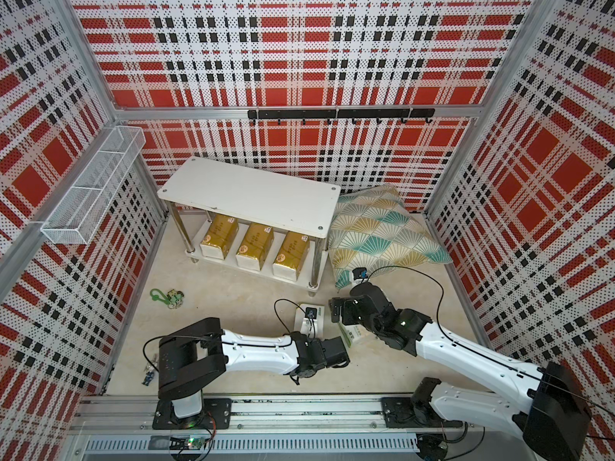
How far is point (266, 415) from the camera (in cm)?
76.3
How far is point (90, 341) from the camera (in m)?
0.813
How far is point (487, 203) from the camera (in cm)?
93.2
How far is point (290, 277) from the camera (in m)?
0.932
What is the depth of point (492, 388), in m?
0.465
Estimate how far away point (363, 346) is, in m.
0.868
